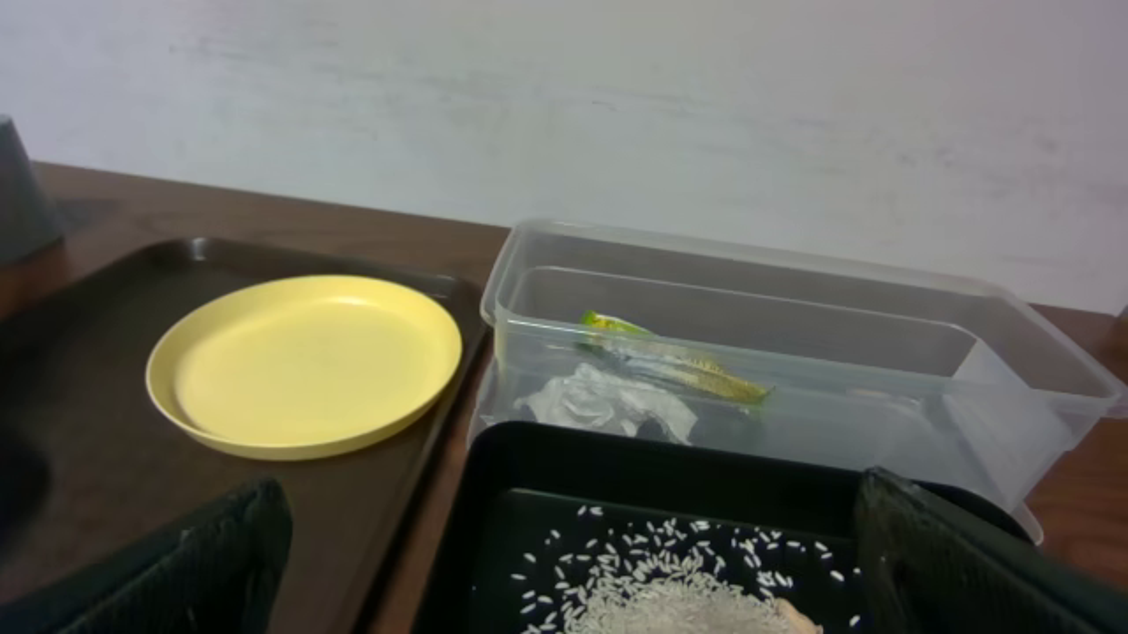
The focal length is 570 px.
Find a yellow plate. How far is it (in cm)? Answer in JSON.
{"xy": [307, 363], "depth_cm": 37.7}
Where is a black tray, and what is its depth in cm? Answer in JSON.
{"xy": [108, 472], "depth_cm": 29.1}
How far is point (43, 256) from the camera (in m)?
0.467
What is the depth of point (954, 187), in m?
0.542
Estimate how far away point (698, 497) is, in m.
0.300
